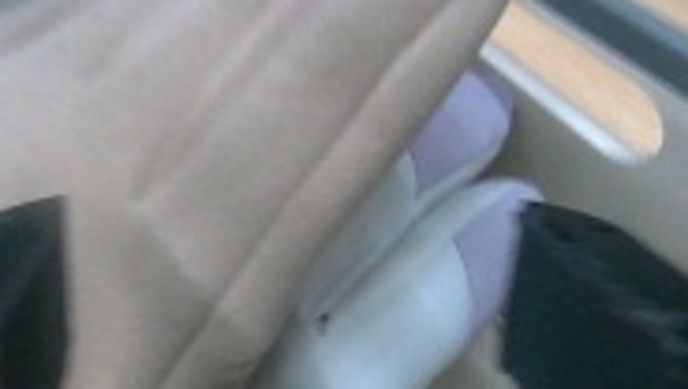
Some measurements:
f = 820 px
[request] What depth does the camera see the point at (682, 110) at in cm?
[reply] 17.4 centimetres
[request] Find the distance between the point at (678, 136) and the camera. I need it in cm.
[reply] 17.8 centimetres
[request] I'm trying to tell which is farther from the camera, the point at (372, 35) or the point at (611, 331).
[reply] the point at (372, 35)
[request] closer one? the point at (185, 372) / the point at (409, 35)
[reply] the point at (185, 372)
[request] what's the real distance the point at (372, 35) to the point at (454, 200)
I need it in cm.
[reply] 4.8 centimetres
